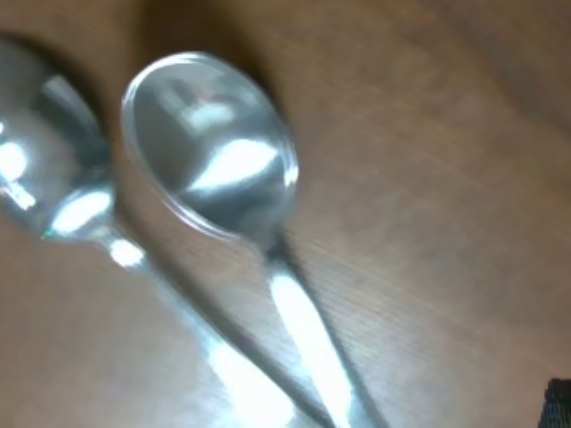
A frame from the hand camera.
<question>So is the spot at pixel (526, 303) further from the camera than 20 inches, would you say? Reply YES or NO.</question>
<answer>NO.</answer>
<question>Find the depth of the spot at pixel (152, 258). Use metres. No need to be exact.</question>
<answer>0.19 metres.</answer>
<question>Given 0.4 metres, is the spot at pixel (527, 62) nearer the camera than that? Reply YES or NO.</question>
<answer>YES.</answer>
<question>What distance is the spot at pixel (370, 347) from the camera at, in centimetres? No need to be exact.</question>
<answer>20 centimetres.</answer>
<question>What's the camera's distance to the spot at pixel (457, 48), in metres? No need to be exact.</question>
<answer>0.17 metres.</answer>
